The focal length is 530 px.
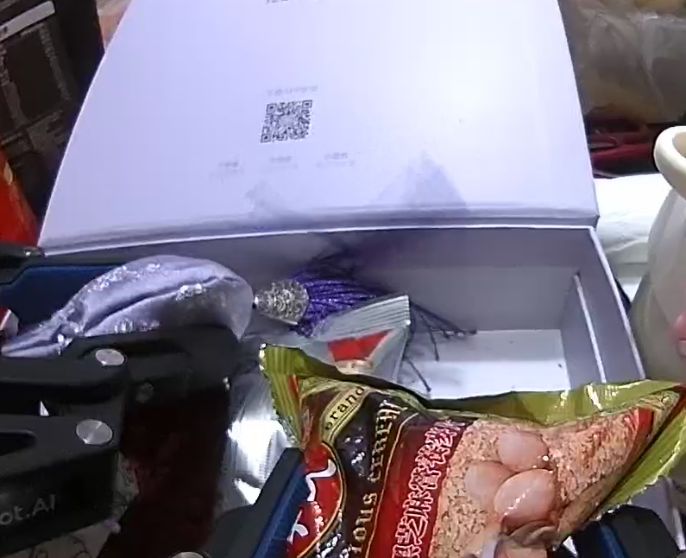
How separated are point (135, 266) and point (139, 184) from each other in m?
0.06

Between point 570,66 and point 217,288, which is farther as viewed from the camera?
point 570,66

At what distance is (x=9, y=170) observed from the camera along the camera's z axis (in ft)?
0.87

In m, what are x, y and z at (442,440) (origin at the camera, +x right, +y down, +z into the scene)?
(0.017, 0.028, 0.088)

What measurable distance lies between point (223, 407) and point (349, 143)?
0.334 feet

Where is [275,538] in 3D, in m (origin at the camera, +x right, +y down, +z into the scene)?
(-0.013, 0.045, 0.085)

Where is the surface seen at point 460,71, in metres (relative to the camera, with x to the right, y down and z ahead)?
(0.043, -0.082, 0.194)

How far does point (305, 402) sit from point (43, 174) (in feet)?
0.93

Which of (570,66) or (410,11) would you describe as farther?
(410,11)

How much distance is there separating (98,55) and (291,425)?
0.28 meters

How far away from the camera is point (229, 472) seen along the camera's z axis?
132 millimetres

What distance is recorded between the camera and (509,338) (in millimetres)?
201

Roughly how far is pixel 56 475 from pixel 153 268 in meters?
0.08

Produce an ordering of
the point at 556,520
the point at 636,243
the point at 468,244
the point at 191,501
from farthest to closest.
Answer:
the point at 636,243 → the point at 468,244 → the point at 191,501 → the point at 556,520

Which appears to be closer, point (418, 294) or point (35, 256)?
point (35, 256)

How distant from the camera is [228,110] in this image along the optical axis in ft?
0.68

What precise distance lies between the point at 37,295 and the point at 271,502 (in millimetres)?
100

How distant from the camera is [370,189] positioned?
0.595 ft

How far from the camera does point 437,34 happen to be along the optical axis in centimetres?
20.2

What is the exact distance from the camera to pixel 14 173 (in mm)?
293

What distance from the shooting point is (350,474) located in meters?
0.09

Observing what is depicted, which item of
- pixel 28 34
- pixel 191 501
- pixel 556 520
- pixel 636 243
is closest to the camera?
pixel 556 520

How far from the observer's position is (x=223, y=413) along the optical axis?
14.0cm
